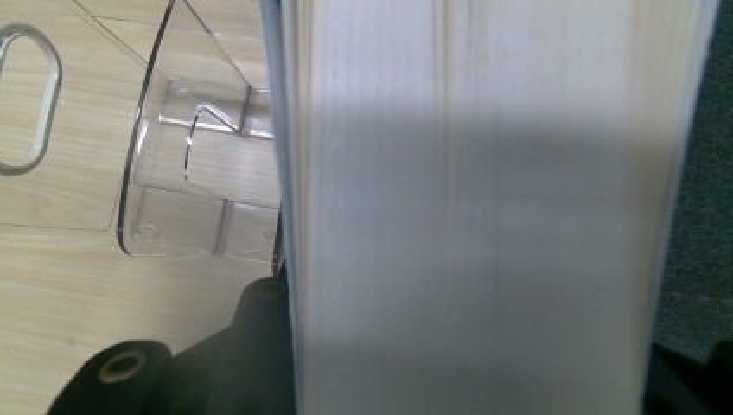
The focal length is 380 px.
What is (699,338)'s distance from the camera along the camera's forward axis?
901 millimetres

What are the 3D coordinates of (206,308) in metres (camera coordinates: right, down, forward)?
(-0.127, 0.081, 0.298)

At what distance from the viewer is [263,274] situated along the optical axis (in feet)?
0.980

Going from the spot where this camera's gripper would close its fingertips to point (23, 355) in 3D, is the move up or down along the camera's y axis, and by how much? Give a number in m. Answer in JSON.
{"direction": "down", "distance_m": 0.113}

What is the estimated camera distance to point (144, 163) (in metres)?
0.312

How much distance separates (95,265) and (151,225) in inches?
2.20

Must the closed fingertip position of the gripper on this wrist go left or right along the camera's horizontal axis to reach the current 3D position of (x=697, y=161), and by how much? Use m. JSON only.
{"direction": "right", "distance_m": 0.817}

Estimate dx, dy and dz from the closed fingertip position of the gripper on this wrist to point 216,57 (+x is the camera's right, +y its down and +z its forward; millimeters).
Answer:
(-136, -133, 206)

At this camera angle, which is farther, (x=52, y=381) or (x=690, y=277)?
(x=690, y=277)

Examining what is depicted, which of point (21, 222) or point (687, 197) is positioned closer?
point (21, 222)

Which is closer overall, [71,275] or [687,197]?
[71,275]

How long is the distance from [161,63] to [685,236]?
1.154 m

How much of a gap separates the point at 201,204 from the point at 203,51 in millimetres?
133

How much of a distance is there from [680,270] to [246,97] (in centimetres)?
109.0

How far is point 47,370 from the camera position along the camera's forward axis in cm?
29.8

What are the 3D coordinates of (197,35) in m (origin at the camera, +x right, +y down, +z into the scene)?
(-0.144, -0.148, 0.321)

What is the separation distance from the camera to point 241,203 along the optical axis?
305 millimetres

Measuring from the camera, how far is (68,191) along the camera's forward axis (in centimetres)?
31.2

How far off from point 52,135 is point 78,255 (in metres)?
0.106

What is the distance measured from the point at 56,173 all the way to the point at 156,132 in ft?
0.301

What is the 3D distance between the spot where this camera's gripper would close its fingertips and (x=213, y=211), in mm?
234

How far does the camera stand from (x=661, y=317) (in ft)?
2.978

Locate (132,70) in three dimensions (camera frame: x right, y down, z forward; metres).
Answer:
(-0.201, -0.118, 0.321)

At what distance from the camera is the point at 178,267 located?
0.303 m

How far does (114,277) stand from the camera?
30.4cm
